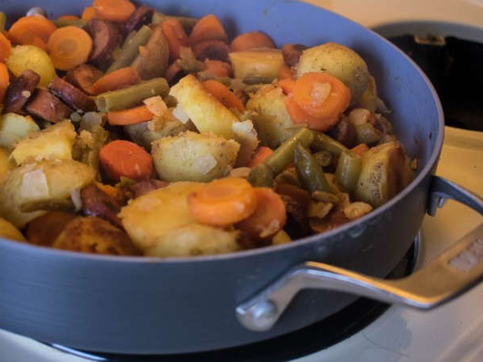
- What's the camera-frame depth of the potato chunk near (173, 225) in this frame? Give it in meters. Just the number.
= 0.462
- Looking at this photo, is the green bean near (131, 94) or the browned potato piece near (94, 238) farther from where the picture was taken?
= green bean
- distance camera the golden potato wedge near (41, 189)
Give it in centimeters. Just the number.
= 48.8
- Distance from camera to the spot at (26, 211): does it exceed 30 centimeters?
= Yep
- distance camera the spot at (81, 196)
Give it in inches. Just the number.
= 19.4
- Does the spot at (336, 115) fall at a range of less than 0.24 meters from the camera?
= Nope
